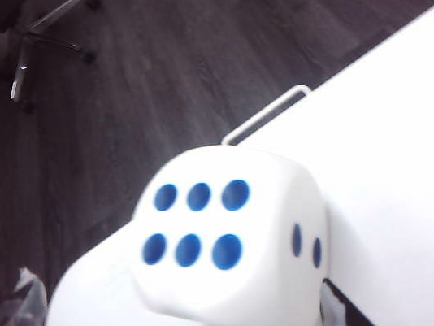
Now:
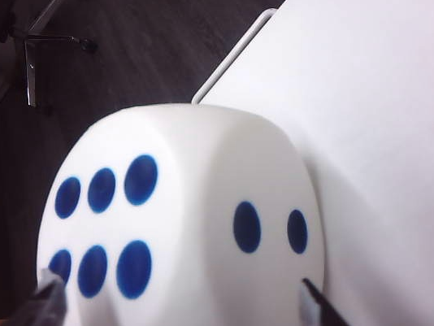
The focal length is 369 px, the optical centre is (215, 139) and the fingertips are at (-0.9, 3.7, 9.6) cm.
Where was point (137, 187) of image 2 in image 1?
[233, 199]
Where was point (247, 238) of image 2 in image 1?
[296, 247]
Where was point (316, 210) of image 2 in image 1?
[326, 241]
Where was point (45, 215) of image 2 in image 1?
[140, 205]
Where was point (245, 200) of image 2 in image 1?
[297, 222]
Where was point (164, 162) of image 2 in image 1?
[254, 187]
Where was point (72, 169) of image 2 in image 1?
[170, 178]
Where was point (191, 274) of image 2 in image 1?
[269, 262]
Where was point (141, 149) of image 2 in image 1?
[235, 176]
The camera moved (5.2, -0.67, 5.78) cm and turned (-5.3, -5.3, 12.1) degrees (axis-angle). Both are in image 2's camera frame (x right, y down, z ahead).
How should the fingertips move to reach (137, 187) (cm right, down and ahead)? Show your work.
Match in image 1: (233, 199)
Lens distortion: small
Without the rotation = (233, 199) rotated by (5.3, 5.3, -12.1) degrees = (276, 156)
Disparity in x = 276 - 137 = 139 px
Pixels from centre = 276 - 215 = 61 px
Depth = (focal length × move right - pixels from centre × move ahead) / disparity = (369 × 5.2 - 61 × 5.78) / 139 = (1918.8 - 352.58) / 139 = 1566.22 / 139 = 11.3 cm
Right of the camera = (x - centre x) × depth / focal length = (137 - 215) × 11.3 / 369 = -2.4 cm
Down from the camera = (y - centre y) × depth / focal length = (187 - 139) × 11.3 / 369 = 1.5 cm
Offset = (right, down, depth) - fingertips = (-2.4, 1.5, 11.3) - (-0.9, 3.7, 9.6) = (-1.5, -2.2, 1.7) cm
Between the fingers? no
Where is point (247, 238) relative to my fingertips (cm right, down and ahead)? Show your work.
Match in image 1: (296, 247)
Lens distortion: small
Without the rotation = (296, 247) rotated by (5.3, 5.3, -12.1) degrees = (348, 191)
Disparity in x = 348 - 247 = 101 px
Pixels from centre = 348 - 215 = 133 px
Depth = (focal length × move right - pixels from centre × move ahead) / disparity = (369 × 5.2 - 133 × 5.78) / 101 = (1918.8 - 768.74) / 101 = 1150.06 / 101 = 11.4 cm
Right of the camera = (x - centre x) × depth / focal length = (247 - 215) × 11.4 / 369 = 1.0 cm
Down from the camera = (y - centre y) × depth / focal length = (238 - 139) × 11.4 / 369 = 3.1 cm
Offset = (right, down, depth) - fingertips = (1.0, 3.1, 11.4) - (-0.9, 3.7, 9.6) = (1.9, -0.6, 1.8) cm
Between the fingers? no
